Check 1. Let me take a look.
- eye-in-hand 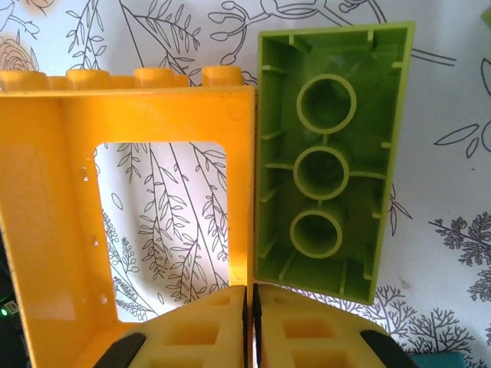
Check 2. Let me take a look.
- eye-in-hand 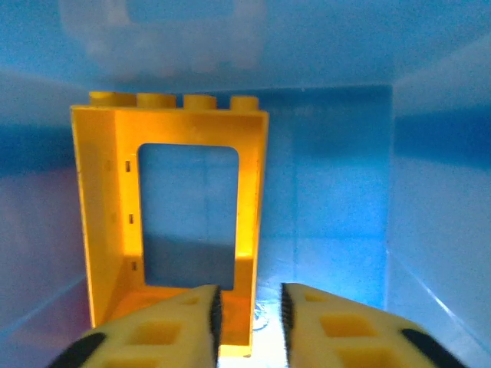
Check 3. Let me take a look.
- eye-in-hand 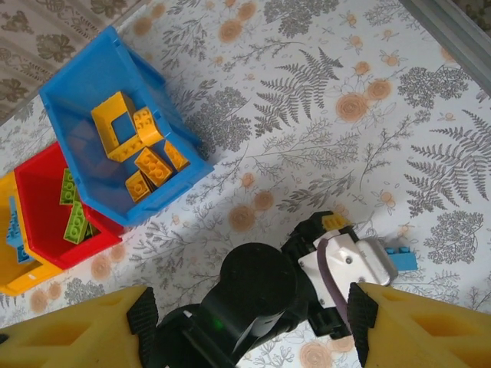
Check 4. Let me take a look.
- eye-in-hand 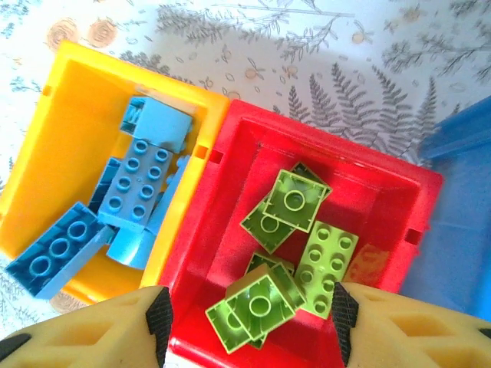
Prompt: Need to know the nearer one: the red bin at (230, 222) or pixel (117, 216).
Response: pixel (117, 216)

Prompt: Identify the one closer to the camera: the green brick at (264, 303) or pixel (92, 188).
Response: the green brick at (264, 303)

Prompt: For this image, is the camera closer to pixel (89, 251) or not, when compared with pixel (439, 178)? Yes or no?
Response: no

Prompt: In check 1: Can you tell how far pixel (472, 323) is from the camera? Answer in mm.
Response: approximately 87 millimeters

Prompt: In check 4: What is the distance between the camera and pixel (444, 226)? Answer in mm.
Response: approximately 164 millimeters

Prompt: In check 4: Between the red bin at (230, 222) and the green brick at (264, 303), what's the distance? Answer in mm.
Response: approximately 75 millimeters

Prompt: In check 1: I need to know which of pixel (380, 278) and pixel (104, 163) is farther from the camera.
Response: pixel (104, 163)

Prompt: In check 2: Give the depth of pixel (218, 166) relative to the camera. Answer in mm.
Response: approximately 136 millimeters

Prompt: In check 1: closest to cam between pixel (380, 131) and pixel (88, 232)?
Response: pixel (380, 131)

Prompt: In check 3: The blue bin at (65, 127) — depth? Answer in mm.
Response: approximately 434 millimeters

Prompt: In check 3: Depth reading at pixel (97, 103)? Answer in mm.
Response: approximately 501 millimeters

